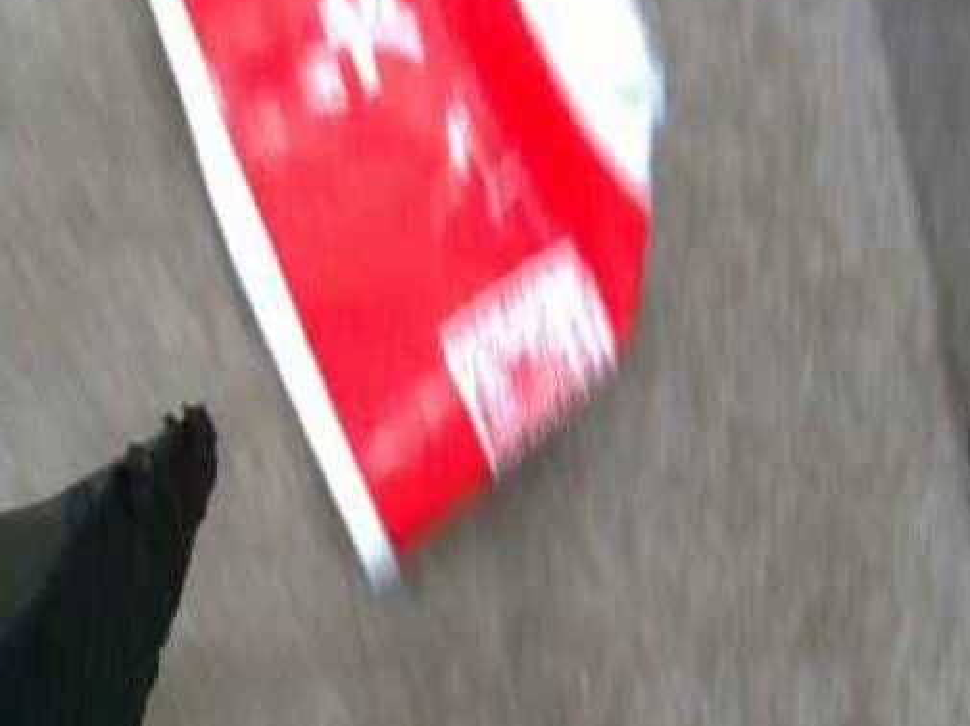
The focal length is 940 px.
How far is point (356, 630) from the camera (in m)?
0.215
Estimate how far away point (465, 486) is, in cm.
22.0
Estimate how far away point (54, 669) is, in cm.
8.4
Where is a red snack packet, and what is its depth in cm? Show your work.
Location: (398, 12)
Edges: (204, 177), (644, 34)
Size in pixels = sqrt((644 - 204)^2 + (177 - 34)^2) = 463 px
Real size: about 10.4 cm
Depth = focal length * real size / size in pixels = 940 * 10.4 / 463 = 21.1 cm
